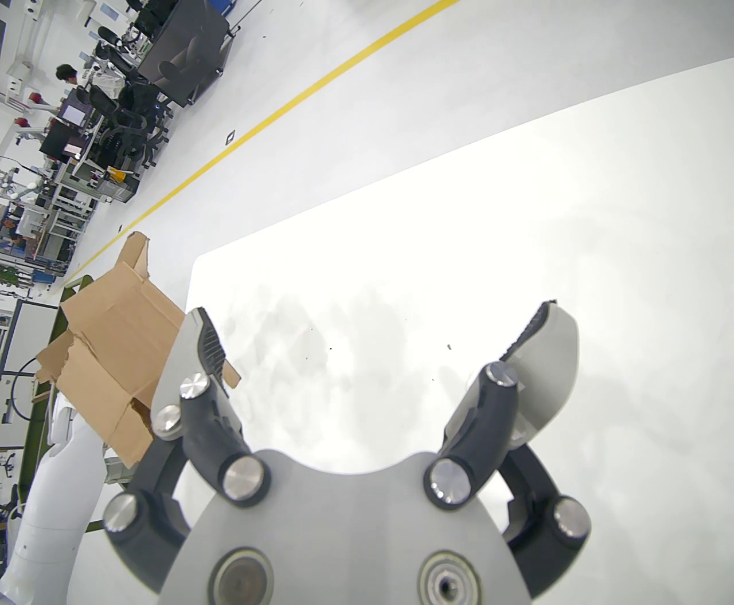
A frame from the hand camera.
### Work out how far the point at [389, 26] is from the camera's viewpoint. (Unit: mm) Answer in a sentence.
In camera coordinates, the point at [389, 26] has a depth of 1489 millimetres.

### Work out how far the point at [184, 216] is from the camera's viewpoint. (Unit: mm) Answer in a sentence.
The z-distance from the camera to the point at [184, 216] is 2173 millimetres.

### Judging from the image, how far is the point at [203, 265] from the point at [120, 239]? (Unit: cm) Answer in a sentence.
A straight line from the point at [203, 265] to the point at [120, 239] would be 334.1 centimetres long.

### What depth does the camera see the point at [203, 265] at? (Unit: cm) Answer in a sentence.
From the viewpoint of this photo, the point at [203, 265] is 68.0 centimetres away.

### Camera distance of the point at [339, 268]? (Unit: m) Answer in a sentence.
The point at [339, 268] sits 0.428 metres from the camera.

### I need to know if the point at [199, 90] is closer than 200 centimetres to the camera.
No.

